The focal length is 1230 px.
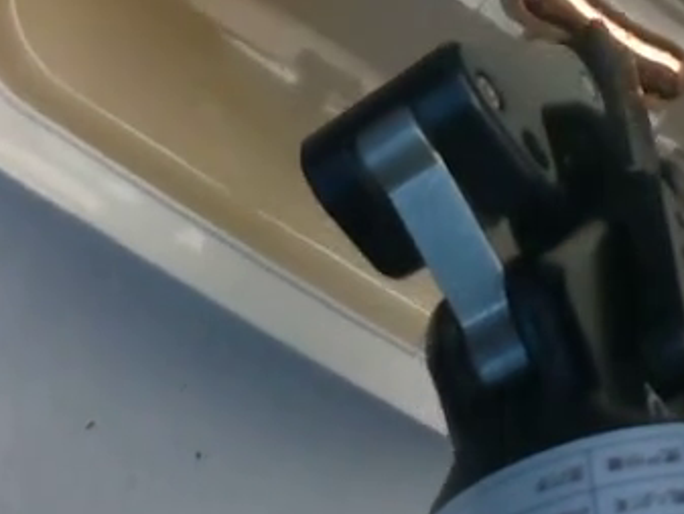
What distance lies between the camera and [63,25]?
19.29 inches

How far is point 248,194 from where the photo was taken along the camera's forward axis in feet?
1.66

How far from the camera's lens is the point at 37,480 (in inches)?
20.13

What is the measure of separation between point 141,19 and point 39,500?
0.20m

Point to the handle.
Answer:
(587, 17)

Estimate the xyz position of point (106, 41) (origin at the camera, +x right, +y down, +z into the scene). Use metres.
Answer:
(-0.092, -0.084, 0.493)

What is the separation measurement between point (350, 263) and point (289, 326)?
0.14 metres

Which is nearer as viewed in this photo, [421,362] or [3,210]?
[421,362]

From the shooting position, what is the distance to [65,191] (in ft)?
1.21

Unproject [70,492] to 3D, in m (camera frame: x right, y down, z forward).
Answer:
(-0.111, 0.096, 0.513)

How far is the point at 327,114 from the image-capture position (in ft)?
1.67

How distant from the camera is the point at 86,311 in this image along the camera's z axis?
506mm

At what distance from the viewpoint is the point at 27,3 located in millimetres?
486

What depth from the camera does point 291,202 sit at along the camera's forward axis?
0.51m

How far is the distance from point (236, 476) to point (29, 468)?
0.08 m

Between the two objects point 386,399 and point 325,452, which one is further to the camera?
point 325,452

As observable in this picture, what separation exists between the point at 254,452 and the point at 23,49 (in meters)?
0.19
